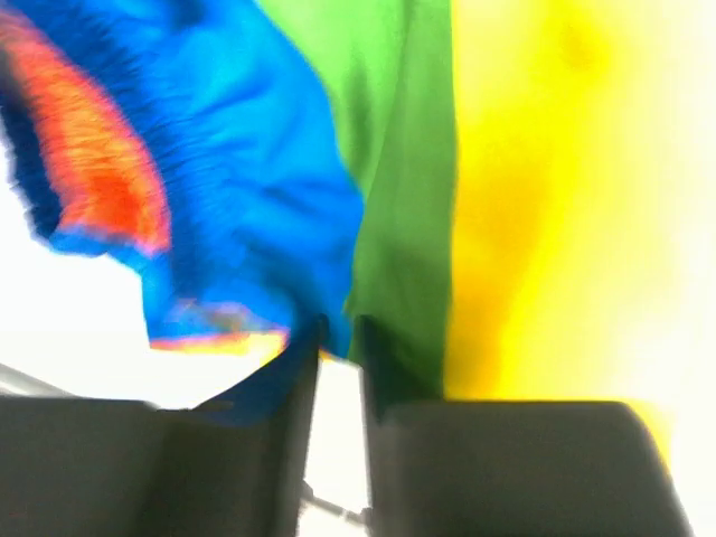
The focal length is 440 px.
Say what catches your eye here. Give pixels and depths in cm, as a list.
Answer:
- shorts (393, 203): 13.7 cm

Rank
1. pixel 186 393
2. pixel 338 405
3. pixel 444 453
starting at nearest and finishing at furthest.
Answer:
pixel 444 453
pixel 338 405
pixel 186 393

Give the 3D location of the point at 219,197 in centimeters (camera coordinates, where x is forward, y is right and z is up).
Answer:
(14.7, -4.5, 2.7)

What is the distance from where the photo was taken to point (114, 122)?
0.451 ft

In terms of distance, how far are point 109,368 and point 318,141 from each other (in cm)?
22.2

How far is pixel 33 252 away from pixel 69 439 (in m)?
0.260

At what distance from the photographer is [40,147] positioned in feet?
0.448

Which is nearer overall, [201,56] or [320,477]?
[201,56]

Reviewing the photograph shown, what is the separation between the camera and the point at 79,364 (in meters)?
0.283

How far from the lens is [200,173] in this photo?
0.474 ft

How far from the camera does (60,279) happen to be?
9.63 inches

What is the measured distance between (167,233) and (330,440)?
0.516 ft

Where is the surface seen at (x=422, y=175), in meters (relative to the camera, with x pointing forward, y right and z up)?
(0.132, 0.020, 0.031)

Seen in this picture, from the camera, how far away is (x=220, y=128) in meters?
0.139

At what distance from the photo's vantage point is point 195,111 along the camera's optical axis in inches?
5.39

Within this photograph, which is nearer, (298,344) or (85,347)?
(298,344)

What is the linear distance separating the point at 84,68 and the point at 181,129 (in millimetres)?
32

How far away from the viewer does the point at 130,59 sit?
13.1cm
